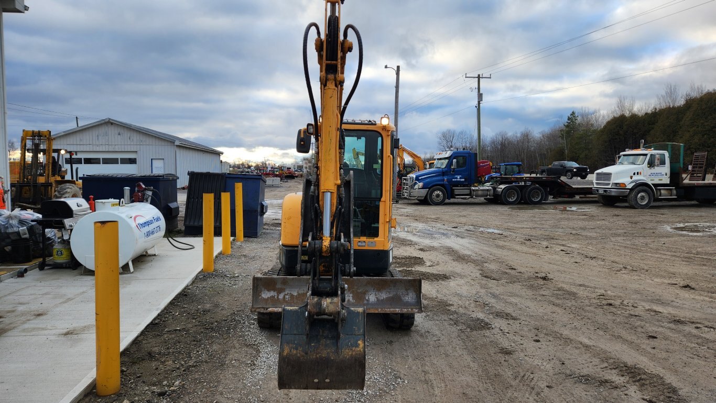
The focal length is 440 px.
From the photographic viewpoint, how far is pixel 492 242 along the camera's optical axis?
11750 mm

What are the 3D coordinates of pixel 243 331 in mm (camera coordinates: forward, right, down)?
(5043, -1322, 1507)

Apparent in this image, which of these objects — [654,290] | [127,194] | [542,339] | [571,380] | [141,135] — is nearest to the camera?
[571,380]

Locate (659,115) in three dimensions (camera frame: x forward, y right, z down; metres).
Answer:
(39.72, 27.38, -7.87)

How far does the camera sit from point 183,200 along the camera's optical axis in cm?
2489

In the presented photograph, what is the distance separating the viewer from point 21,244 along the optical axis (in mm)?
7504

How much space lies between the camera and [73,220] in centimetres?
741

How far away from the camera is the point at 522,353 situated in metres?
4.55

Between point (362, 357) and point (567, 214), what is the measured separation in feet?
58.0

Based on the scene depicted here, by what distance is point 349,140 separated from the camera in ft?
18.3

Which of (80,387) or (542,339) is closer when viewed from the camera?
(80,387)

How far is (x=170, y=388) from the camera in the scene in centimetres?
372

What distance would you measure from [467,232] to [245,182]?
6.90 metres

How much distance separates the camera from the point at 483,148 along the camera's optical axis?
3000 inches

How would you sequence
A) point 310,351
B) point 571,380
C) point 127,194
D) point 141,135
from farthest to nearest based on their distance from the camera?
point 141,135 → point 127,194 → point 571,380 → point 310,351

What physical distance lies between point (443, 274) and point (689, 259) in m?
5.75

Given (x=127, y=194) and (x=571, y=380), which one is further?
(x=127, y=194)

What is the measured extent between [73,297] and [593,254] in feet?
33.3

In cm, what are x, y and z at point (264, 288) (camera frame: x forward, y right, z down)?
(472, -101, 94)

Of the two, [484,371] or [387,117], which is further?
[387,117]

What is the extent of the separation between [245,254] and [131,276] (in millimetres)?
2735

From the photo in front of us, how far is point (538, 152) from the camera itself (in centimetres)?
7388

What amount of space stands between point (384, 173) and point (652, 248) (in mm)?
8893
